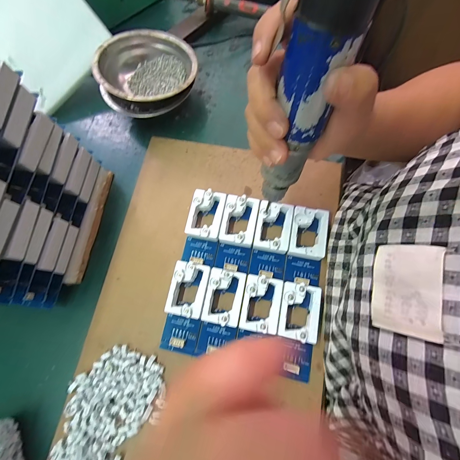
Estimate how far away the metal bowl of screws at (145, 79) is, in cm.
35.5
